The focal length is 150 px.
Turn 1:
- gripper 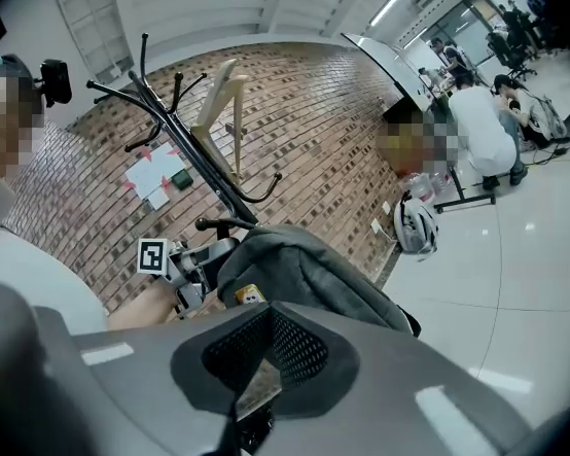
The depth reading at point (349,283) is 21.0 centimeters.
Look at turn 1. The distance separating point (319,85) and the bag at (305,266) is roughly 169.8 centimeters.
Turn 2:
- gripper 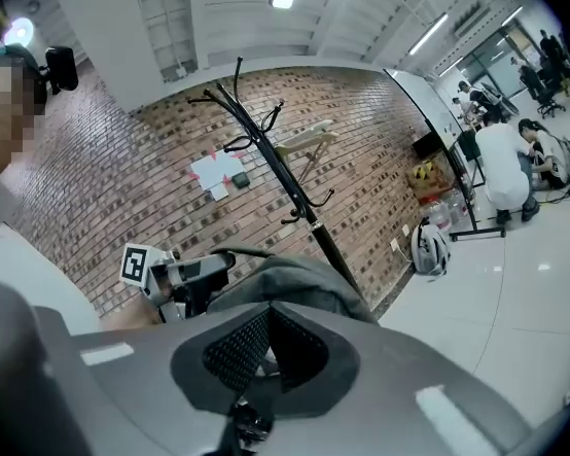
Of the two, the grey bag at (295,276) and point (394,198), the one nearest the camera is the grey bag at (295,276).
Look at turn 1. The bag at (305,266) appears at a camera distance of 20.6 centimeters.
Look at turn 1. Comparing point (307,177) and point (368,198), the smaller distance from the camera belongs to point (307,177).
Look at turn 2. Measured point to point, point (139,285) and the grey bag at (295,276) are 22.6 centimeters apart.
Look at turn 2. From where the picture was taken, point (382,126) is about 143.4 centimeters away.
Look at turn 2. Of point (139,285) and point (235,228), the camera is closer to point (139,285).
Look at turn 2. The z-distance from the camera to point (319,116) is 118.5 centimeters.
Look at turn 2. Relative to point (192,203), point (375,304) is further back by 25.7 centimeters.
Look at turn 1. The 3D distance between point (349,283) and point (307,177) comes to 84.0 centimeters.
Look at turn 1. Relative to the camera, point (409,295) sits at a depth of 88.0 centimeters.
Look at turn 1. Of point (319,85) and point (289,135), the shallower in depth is point (289,135).
